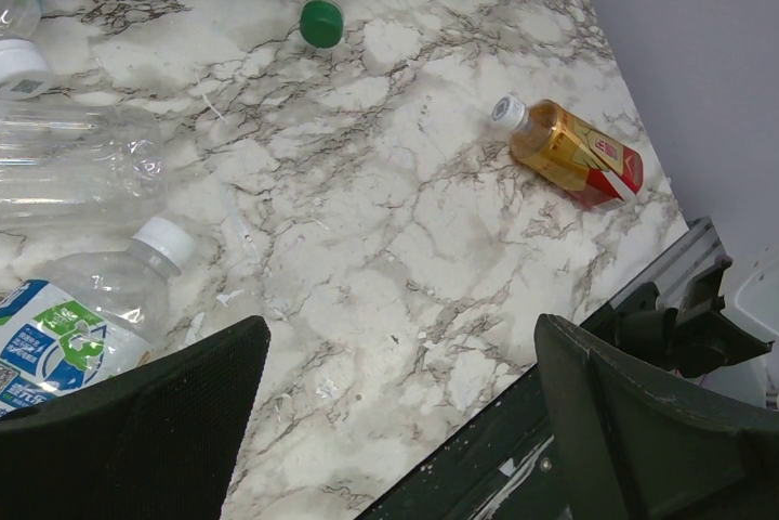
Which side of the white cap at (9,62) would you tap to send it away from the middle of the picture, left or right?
Right
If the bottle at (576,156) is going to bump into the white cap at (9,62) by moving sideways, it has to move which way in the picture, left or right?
Left
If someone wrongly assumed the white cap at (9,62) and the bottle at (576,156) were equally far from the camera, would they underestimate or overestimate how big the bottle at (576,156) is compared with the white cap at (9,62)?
Underestimate
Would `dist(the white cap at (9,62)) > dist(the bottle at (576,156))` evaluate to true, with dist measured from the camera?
No
